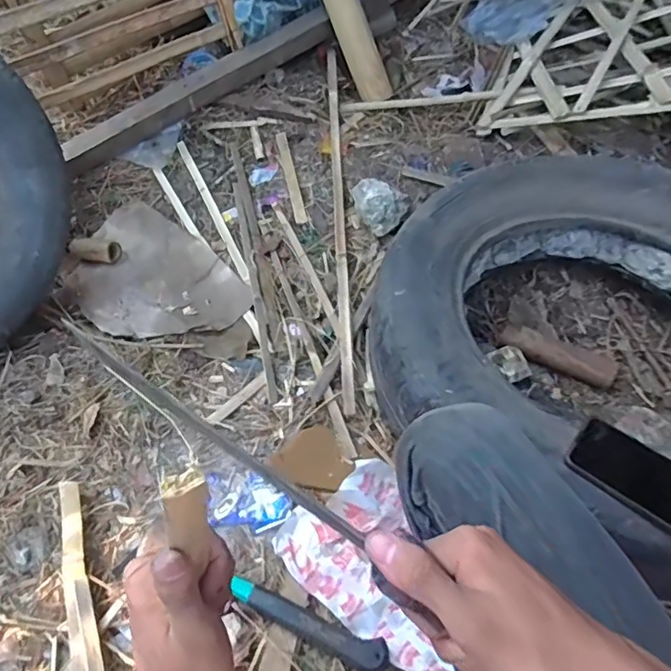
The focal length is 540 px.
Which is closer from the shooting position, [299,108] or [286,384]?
[286,384]

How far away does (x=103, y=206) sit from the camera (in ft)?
3.55

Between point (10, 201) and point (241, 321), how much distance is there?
0.45 meters

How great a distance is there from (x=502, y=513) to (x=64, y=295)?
87.2cm

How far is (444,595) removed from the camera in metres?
0.31

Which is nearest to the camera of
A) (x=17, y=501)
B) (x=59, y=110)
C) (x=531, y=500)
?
(x=531, y=500)

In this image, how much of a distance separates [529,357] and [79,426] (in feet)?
2.41

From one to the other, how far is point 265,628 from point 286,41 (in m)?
1.18

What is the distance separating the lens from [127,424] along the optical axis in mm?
827

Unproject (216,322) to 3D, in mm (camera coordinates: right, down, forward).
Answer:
(-226, -26, 976)

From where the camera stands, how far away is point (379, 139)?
1.19m

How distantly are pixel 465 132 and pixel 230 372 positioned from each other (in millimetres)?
757

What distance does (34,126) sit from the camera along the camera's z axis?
2.577 ft

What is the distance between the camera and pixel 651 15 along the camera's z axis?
1.38m

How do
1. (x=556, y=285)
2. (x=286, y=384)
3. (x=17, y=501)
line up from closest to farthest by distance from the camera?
(x=17, y=501), (x=286, y=384), (x=556, y=285)

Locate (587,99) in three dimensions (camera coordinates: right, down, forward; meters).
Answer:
(0.474, -0.463, 1.104)

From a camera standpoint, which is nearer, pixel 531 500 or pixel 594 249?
pixel 531 500

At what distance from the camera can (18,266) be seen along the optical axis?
0.81 meters

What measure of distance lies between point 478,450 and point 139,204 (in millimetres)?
900

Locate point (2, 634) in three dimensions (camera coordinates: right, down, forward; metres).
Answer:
(-0.424, 0.375, 0.660)

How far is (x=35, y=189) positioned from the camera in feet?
2.65

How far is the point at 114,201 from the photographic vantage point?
1087 mm

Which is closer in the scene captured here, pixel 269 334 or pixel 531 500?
pixel 531 500
